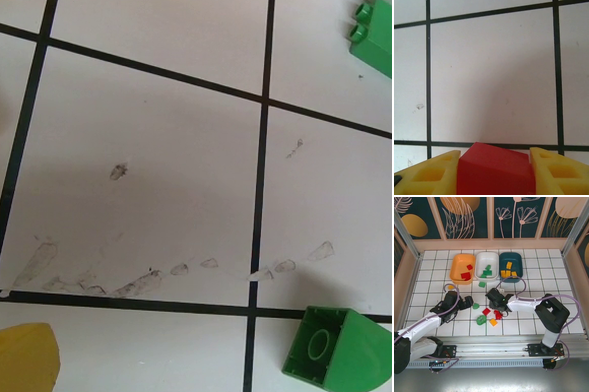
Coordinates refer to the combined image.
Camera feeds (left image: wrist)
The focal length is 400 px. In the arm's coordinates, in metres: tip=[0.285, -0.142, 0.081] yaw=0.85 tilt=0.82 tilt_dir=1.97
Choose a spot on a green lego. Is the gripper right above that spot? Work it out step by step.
Green lego: pixel (342, 351)
Going straight down, the gripper lands at: (174, 327)
Offset right in the image ≈ 0.056 m
Offset up in the image ≈ -0.008 m
Image right, in the arm's axes = (cos(yaw), sin(yaw)) = (cos(0.85), sin(0.85)) = (0.660, 0.751)
Image up, in the arm's axes = (-sin(yaw), cos(yaw)) = (-0.751, 0.660)
Move = offset right × image right + offset up × image up = 0.056 × (0.660, 0.751) + (-0.008) × (-0.751, 0.660) = (0.043, 0.037) m
Goal = tip + move = (0.285, -0.142) + (0.043, 0.037) = (0.328, -0.105) m
Distance to move = √(0.043² + 0.037²) = 0.057 m
Lined up (within 0.02 m)? 0.057 ≥ 0.02, so no
